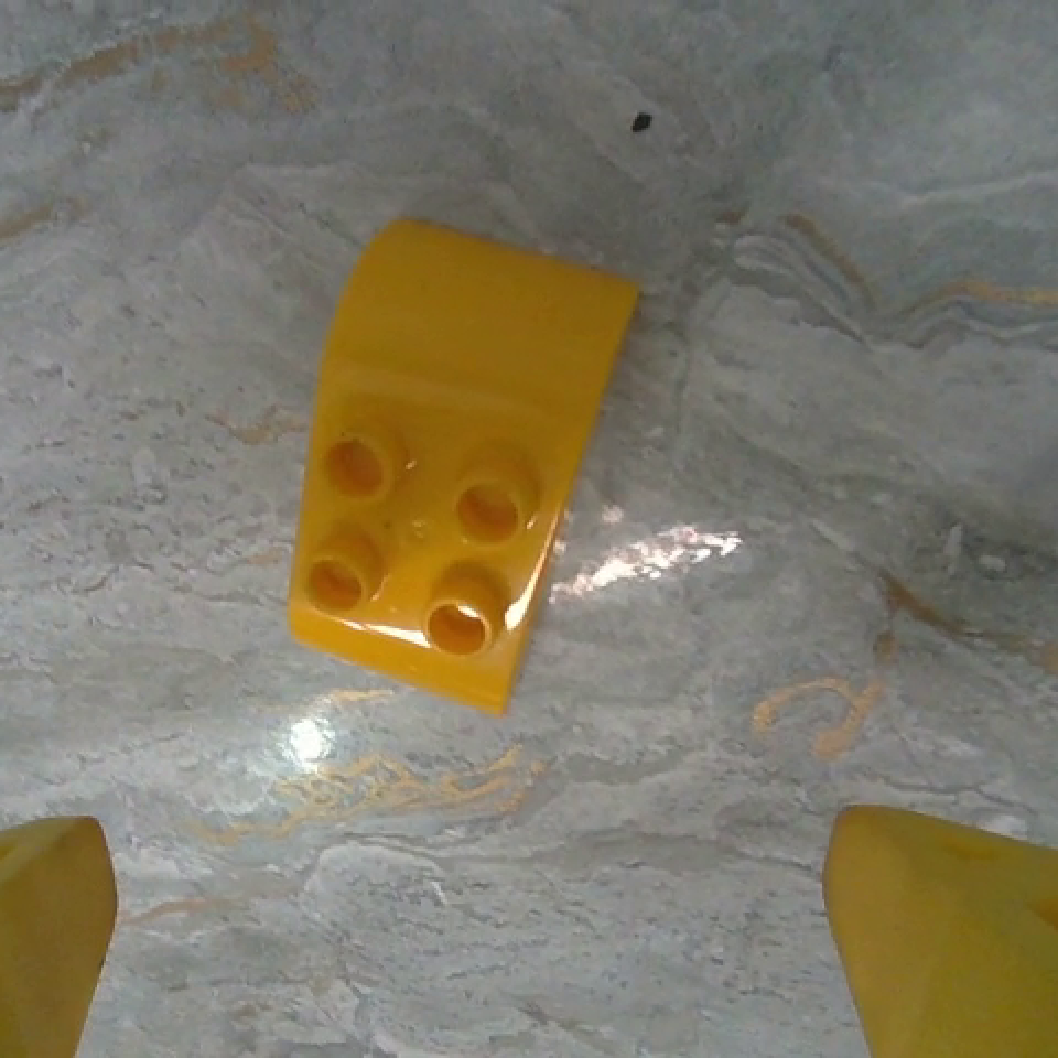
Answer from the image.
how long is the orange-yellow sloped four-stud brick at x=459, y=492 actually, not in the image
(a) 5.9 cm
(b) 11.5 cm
a
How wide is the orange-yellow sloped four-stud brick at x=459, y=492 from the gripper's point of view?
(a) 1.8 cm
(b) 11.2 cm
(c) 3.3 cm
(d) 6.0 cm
c
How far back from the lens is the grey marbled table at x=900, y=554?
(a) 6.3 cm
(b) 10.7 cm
b
